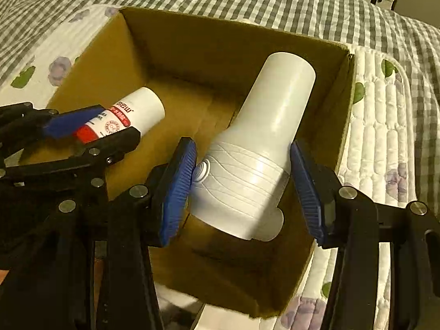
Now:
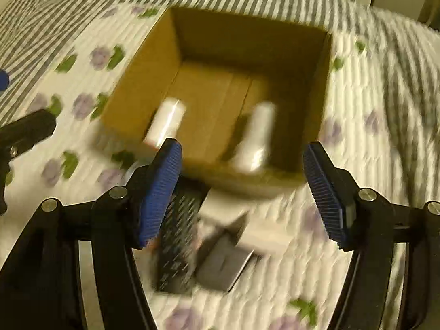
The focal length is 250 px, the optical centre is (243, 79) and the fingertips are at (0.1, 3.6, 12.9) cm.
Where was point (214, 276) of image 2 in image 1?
out of view
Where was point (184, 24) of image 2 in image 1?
[144, 31]
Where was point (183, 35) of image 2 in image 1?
[144, 46]
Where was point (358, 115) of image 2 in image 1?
[379, 168]
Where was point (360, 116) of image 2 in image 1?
[383, 170]
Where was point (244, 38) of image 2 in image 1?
[228, 52]
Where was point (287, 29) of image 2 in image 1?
[290, 41]
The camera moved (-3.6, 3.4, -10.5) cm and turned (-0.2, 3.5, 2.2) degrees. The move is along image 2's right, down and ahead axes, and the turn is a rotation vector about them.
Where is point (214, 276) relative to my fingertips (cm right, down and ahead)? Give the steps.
In image 1: out of view, so can't triangulate
Estimated depth ≈ 19.2 cm
Right of the camera ≈ -2.9 cm
Down from the camera ≈ 19.8 cm
From the fingertips = (right, down, depth) − fingertips = (-2.9, 19.8, 19.2) − (0.1, 3.6, 12.9) = (-3.0, 16.2, 6.3) cm
Between the fingers? no
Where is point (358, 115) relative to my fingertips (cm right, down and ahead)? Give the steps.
In image 1: (379, 168)
Lens distortion: too large to triangulate
Estimated depth ≈ 32.2 cm
Right of the camera ≈ 16.1 cm
Down from the camera ≈ 5.0 cm
From the fingertips = (right, down, depth) − fingertips = (16.1, 5.0, 32.2) − (0.1, 3.6, 12.9) = (16.0, 1.4, 19.3) cm
Between the fingers? no
